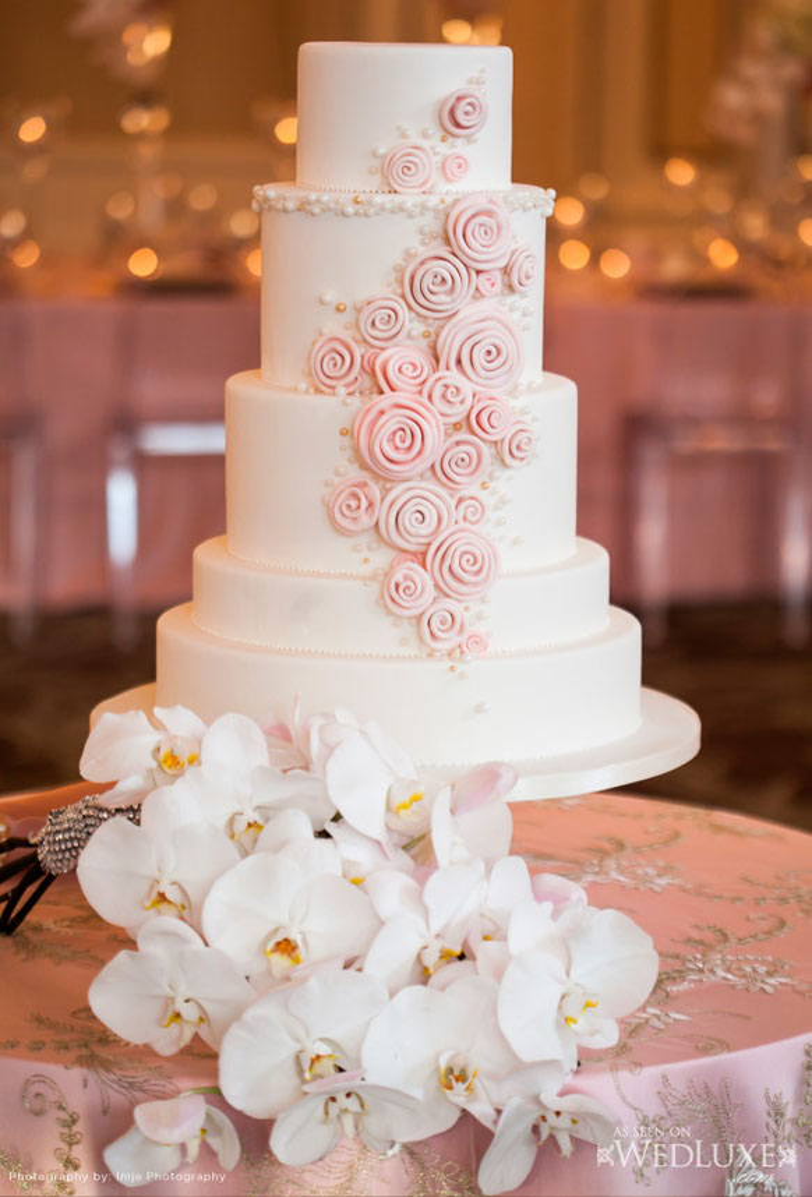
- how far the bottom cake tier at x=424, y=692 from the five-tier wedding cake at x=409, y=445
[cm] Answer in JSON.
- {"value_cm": 18.0}
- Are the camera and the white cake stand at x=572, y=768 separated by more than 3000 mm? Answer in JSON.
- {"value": false}
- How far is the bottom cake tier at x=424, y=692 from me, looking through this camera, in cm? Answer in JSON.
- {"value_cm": 195.1}
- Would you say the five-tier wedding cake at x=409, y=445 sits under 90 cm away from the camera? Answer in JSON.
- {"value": false}
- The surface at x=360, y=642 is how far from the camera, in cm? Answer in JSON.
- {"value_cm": 196.2}
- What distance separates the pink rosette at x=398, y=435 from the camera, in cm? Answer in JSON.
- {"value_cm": 192.2}
